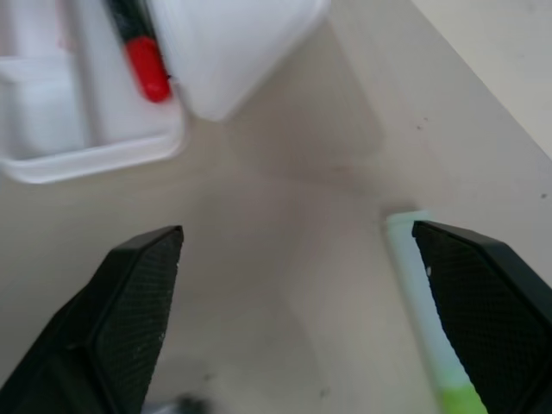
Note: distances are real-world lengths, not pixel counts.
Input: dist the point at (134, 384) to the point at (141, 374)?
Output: I get 0.1 inches.
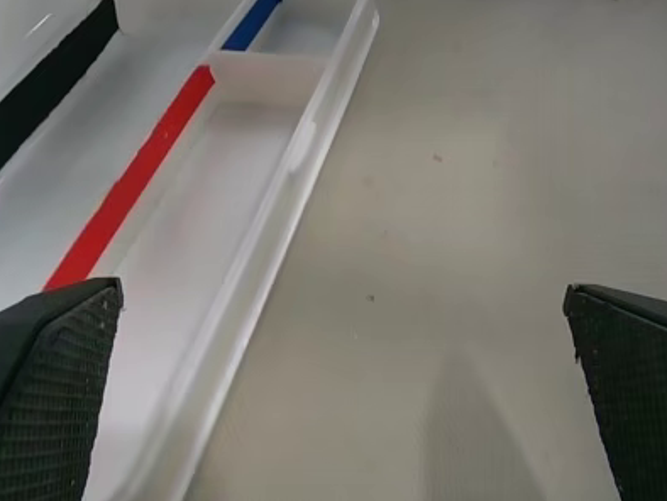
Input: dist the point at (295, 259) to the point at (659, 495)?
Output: I get 3.6 inches.
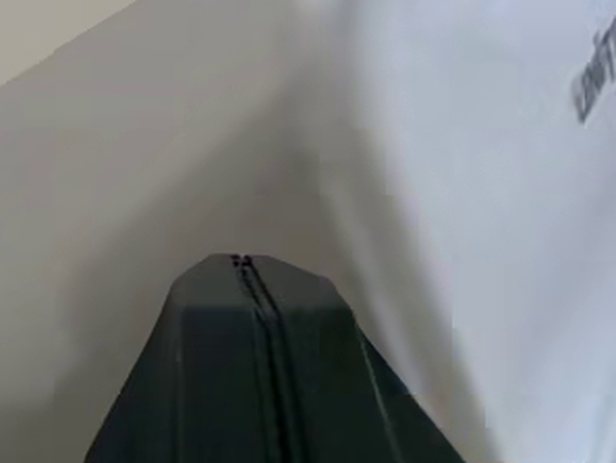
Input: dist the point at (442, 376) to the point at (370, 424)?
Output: I get 1.6 inches.
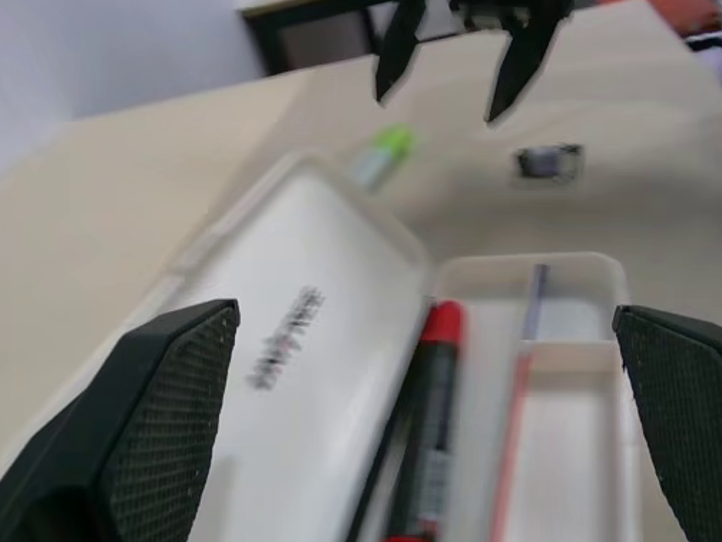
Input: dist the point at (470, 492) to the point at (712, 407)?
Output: I get 5.7 inches.
